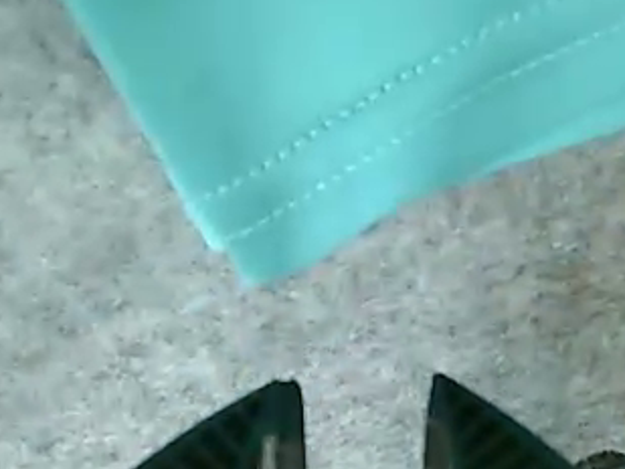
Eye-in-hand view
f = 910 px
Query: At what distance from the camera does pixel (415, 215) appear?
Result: Pixel (415, 215) sits about 14.5 cm away.
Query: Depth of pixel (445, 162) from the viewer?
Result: About 13.6 cm.
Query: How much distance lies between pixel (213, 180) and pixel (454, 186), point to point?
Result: My estimate is 3.8 cm.
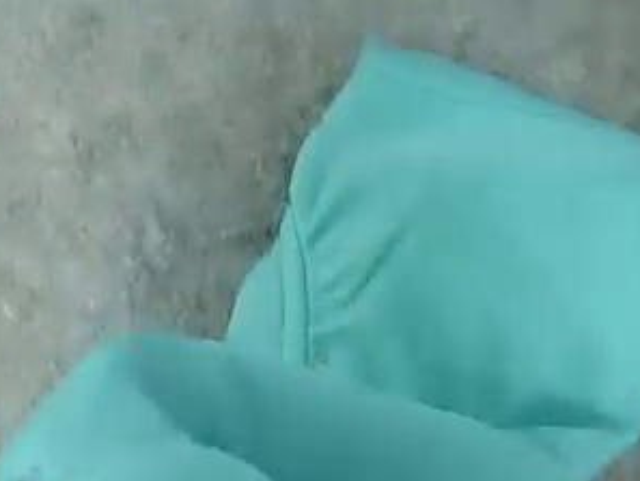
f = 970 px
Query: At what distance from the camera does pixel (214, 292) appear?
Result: Pixel (214, 292) sits about 30.1 cm away.
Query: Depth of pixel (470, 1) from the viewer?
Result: About 32.6 cm.
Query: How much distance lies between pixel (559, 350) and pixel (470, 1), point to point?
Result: My estimate is 12.0 cm.
